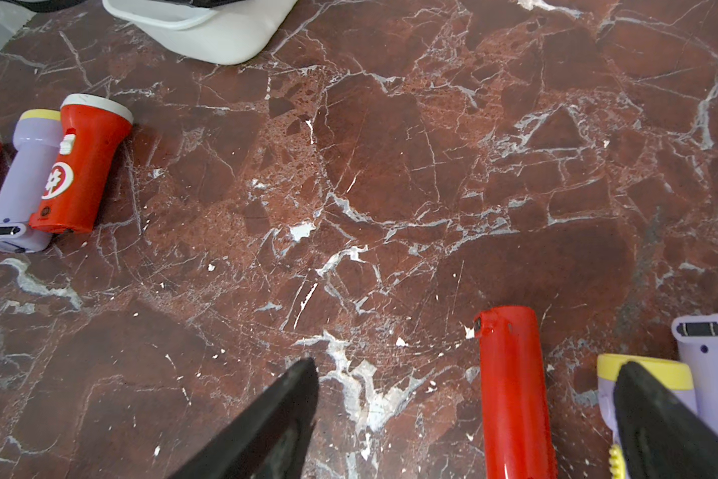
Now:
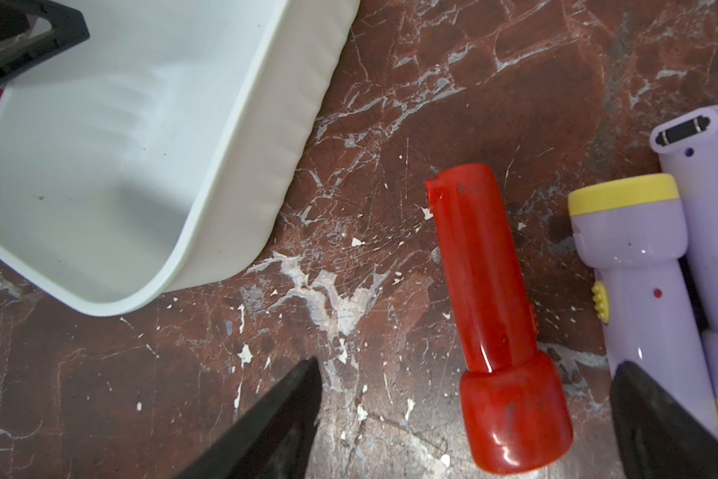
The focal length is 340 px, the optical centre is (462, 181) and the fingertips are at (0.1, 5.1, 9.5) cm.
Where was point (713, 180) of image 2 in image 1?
out of view
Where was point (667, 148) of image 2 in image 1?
[686, 339]
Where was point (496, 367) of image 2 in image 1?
out of view
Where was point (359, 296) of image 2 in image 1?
[393, 395]
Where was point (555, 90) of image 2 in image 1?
[594, 255]
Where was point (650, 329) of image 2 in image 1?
out of view
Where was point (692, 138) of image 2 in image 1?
[708, 338]
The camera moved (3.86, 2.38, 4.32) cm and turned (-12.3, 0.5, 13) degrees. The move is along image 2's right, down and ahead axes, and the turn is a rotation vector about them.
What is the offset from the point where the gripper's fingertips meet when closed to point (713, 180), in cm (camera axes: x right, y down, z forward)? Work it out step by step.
Match in image 1: out of view, so can't triangulate
Depth by eye ≈ 14.2 cm
Right of the camera = (x - centre x) * depth / focal length = (713 - 462) * 14.2 / 340 = 10.5 cm
Down from the camera = (y - centre y) * depth / focal length = (180 - 181) * 14.2 / 340 = 0.0 cm
Offset = (right, down, depth) - fingertips = (10.5, 0.0, 14.2) - (0.1, 5.1, 9.5) = (10.4, -5.1, 4.7) cm
Between the fingers? no
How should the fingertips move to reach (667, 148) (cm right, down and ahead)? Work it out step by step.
Match in image 1: (686, 339)
Lens distortion: small, but non-square pixels can throw off triangulation
Depth by eye ≈ 15.3 cm
Right of the camera = (x - centre x) * depth / focal length = (667 - 462) * 15.3 / 340 = 9.2 cm
Down from the camera = (y - centre y) * depth / focal length = (148 - 181) * 15.3 / 340 = -1.5 cm
Offset = (right, down, depth) - fingertips = (9.2, -1.5, 15.3) - (0.1, 5.1, 9.5) = (9.1, -6.6, 5.8) cm
Between the fingers? no
